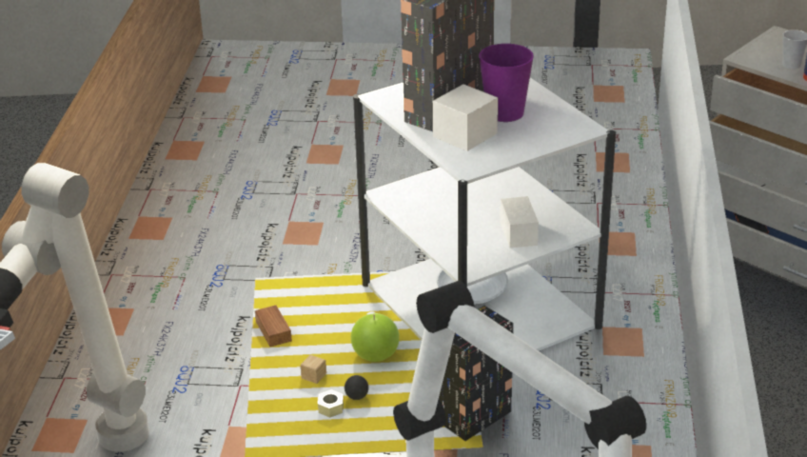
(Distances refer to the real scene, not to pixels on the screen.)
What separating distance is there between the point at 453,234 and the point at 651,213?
56.2cm

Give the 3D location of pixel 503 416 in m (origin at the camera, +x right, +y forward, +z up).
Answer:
(0.159, 2.239, -0.297)

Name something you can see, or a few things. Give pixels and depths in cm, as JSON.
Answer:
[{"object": "block", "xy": [273, 326], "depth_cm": 240.9}, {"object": "ball", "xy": [356, 387], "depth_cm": 225.7}]

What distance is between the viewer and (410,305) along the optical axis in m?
2.482

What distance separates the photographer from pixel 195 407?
2278 mm

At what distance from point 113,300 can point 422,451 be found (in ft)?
2.560

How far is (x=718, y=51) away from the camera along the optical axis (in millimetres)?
5242

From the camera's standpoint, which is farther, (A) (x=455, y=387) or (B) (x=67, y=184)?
(A) (x=455, y=387)

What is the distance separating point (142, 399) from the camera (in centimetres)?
218.1

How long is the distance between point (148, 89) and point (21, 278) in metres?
1.085

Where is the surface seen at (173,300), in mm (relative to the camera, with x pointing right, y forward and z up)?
(-410, 2522, -128)

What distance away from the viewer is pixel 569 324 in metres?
2.425

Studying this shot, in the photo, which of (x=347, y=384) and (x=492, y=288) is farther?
(x=492, y=288)

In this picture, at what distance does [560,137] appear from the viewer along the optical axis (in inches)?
86.88

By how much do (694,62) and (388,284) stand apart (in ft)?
2.499

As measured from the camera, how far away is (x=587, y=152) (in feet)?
9.580

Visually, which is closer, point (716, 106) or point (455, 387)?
point (455, 387)

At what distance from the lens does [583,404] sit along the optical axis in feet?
5.656
